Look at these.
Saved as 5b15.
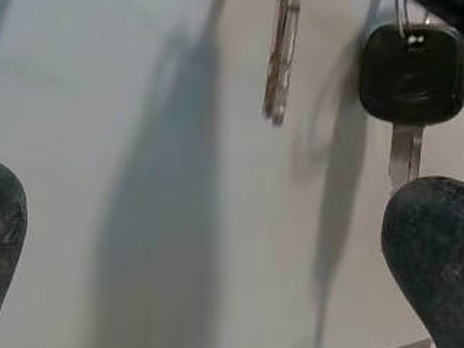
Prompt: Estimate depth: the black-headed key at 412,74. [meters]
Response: 0.202

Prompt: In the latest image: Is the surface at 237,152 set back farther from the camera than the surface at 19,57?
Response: yes

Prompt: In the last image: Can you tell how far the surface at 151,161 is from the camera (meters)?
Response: 0.163

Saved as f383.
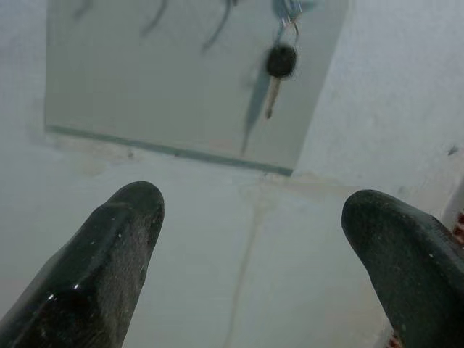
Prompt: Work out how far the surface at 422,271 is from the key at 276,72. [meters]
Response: 0.292

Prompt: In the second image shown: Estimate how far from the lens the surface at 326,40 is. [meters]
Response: 0.324

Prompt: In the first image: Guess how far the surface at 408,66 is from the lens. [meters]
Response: 0.201

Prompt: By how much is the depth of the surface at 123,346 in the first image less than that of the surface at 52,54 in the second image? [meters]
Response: 0.110

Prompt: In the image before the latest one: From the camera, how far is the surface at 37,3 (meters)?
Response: 0.135

